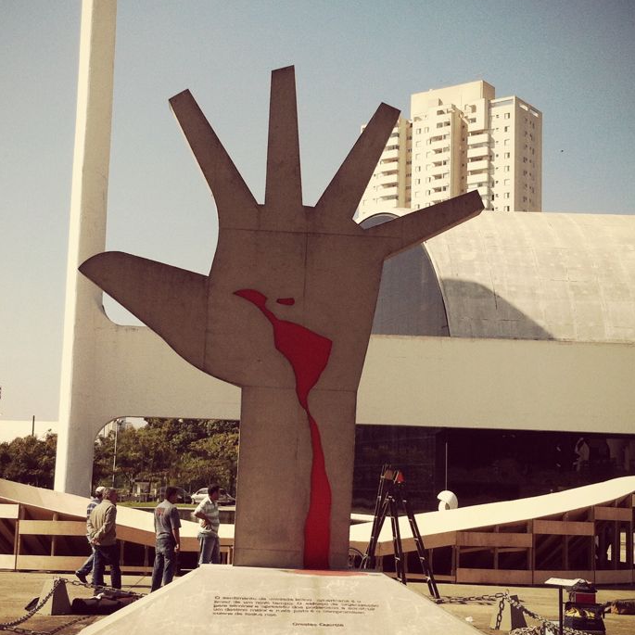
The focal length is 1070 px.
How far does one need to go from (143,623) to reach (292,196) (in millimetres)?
5053

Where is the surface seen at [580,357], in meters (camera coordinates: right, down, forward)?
(9.31, 1.41, 38.03)

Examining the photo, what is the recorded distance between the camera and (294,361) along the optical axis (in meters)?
12.1

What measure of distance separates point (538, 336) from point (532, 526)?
2130cm

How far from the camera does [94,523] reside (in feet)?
47.5

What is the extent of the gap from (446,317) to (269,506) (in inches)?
1111

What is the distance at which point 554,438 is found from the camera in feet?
128

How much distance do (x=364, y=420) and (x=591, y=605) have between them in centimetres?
2433

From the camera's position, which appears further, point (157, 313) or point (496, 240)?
point (496, 240)

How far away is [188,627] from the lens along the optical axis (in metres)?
10.4

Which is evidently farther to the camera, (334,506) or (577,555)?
(577,555)

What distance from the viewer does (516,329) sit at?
39264 millimetres

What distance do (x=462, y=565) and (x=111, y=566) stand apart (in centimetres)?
709

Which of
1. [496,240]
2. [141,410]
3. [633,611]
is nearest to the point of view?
[633,611]

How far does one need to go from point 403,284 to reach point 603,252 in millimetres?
7894

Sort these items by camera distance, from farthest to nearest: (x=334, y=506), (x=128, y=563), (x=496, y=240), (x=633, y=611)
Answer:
(x=496, y=240), (x=128, y=563), (x=633, y=611), (x=334, y=506)

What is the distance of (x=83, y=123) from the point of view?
3303 centimetres

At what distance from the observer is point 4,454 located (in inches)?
2650

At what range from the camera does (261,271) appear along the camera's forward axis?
40.1 ft

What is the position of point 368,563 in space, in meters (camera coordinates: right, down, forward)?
(0.76, 3.67, 16.02)

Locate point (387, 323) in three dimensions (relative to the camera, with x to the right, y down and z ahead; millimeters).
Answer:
(2908, 226, 44156)

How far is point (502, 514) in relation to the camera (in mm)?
19789

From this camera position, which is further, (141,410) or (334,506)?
(141,410)
